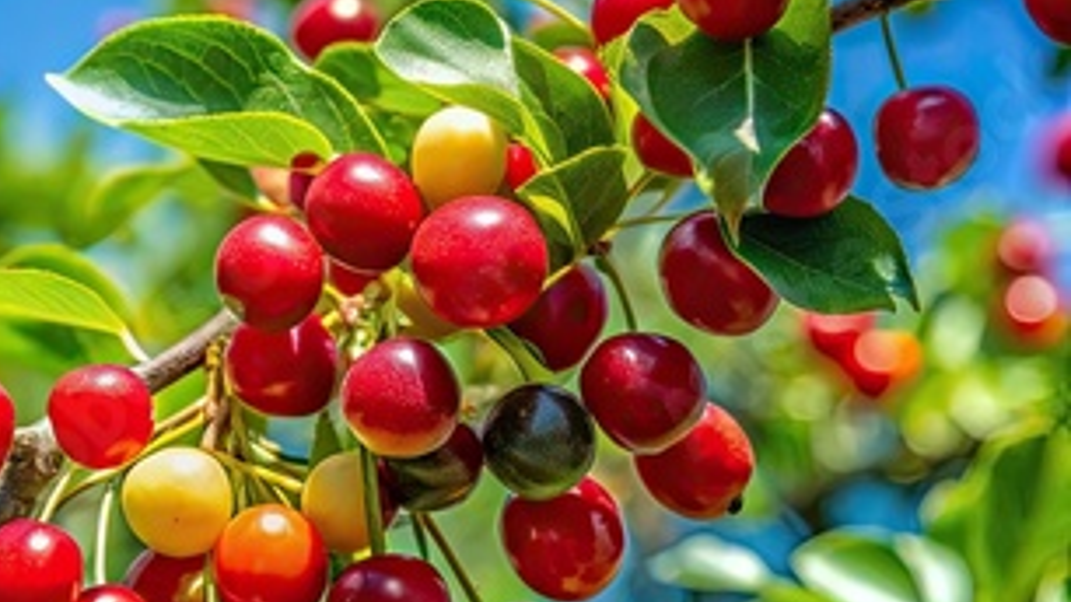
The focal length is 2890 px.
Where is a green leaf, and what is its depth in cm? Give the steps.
Pixel: (215, 92)
Endpoints: (50, 78), (376, 131)
Span in pixels = sqrt((376 - 50)^2 + (131 - 78)^2) = 330 px
Physical span ≈ 5.1 cm
Distance from the camera = focal length * physical span / span in pixels = 2890 * 5.1 / 330 = 44.7 cm
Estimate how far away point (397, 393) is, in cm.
41.2
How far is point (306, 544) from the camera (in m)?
0.425
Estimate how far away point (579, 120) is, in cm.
43.6
